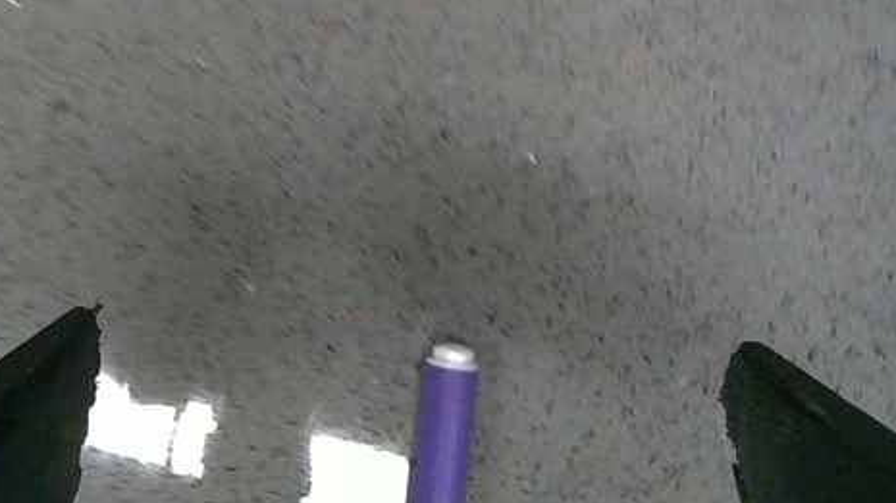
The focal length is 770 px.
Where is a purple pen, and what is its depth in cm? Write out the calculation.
Position in the image: (451, 374)
Edge pixels: (410, 485), (464, 490)
Apparent span = √((464 − 410)² + (490 − 485)²) = 54 px
True span ≈ 1.5 cm
Distance = focal length × true span ÷ apparent span = 770 × 1.5 ÷ 54 = 21.4 cm
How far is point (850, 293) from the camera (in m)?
0.237
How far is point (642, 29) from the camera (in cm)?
24.5
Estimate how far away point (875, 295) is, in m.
0.238
